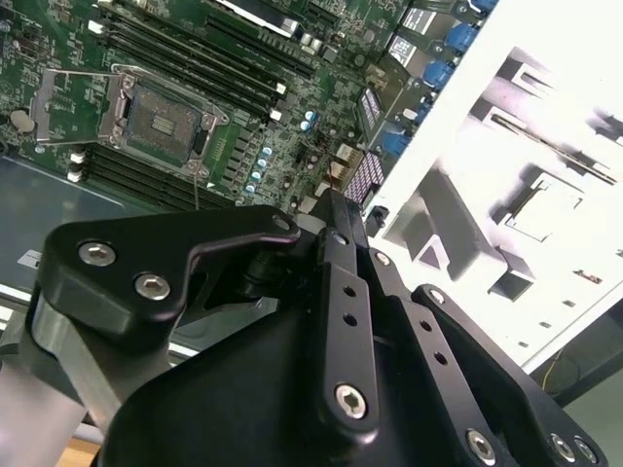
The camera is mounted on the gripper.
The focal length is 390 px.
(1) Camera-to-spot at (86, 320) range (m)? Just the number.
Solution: 0.067
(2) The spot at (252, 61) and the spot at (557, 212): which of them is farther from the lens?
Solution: spot at (557, 212)
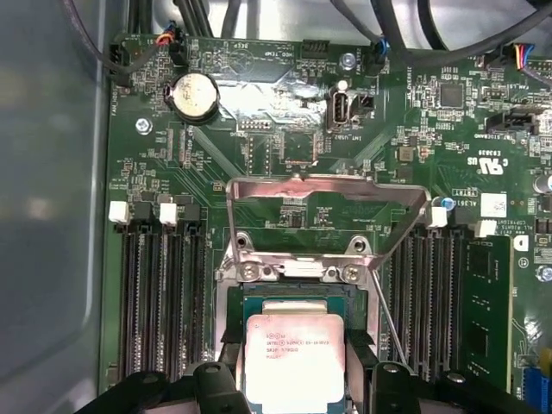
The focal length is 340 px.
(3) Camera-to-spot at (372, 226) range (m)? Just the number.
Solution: 0.163
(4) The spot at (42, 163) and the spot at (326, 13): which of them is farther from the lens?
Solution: spot at (326, 13)
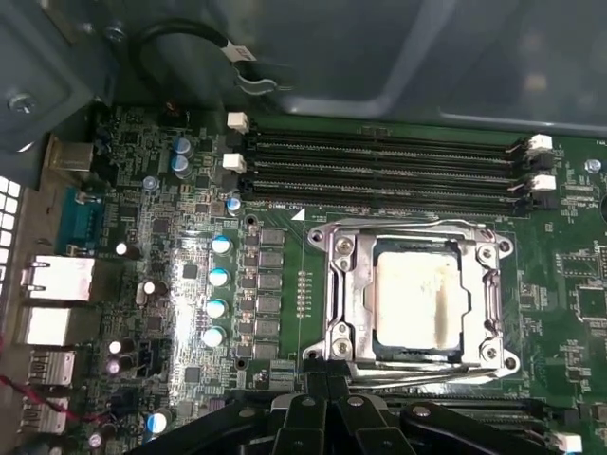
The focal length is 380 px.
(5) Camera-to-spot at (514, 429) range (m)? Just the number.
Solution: 0.169
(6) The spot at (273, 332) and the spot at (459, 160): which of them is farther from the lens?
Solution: spot at (459, 160)
